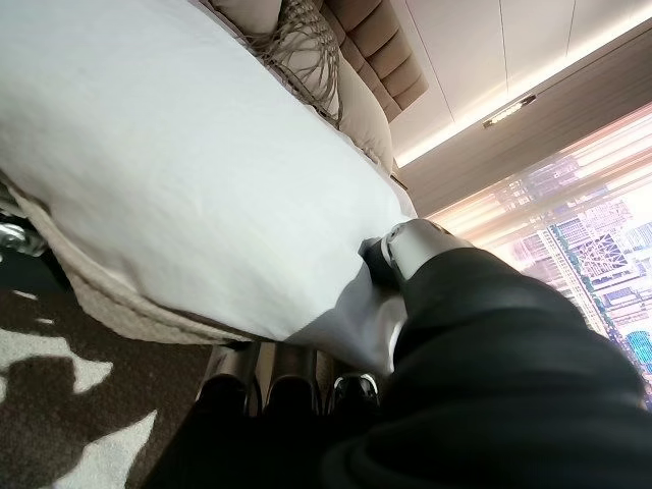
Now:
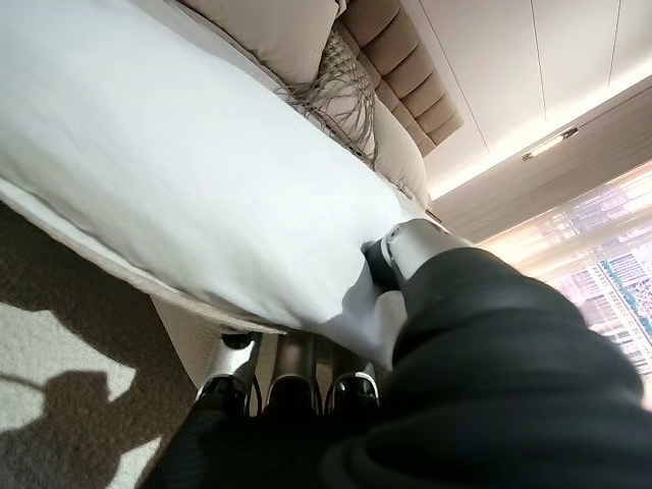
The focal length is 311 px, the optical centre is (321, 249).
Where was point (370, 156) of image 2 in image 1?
[334, 116]
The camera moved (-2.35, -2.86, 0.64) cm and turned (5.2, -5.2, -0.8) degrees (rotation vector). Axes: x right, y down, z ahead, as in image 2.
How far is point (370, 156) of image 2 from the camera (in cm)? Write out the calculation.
Match in image 1: (334, 116)
Lens distortion: small
Corrected for the turn = (334, 116) rotated by (-5.2, 5.2, 0.8) degrees = (363, 148)
Shift in y = 148 − 156 = -8 px, too small to triangulate
Depth ≈ 127.9 cm
